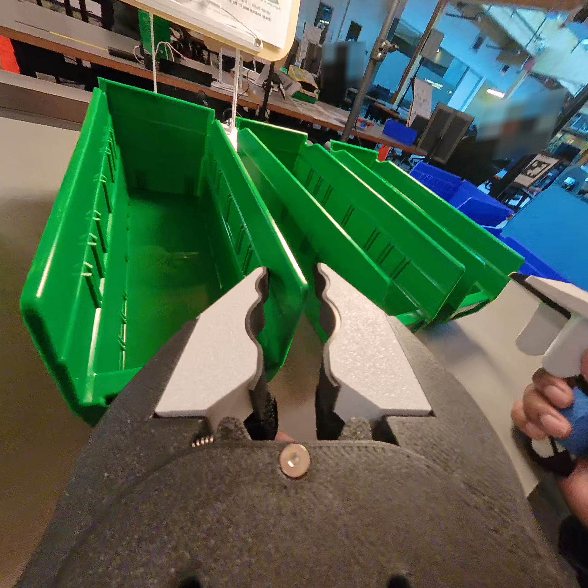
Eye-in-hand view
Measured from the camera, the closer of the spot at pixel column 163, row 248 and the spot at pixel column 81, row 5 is the spot at pixel column 163, row 248.
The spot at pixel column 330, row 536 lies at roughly 4.1 centimetres from the camera.
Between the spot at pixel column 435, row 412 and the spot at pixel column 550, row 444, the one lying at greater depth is the spot at pixel column 550, row 444.
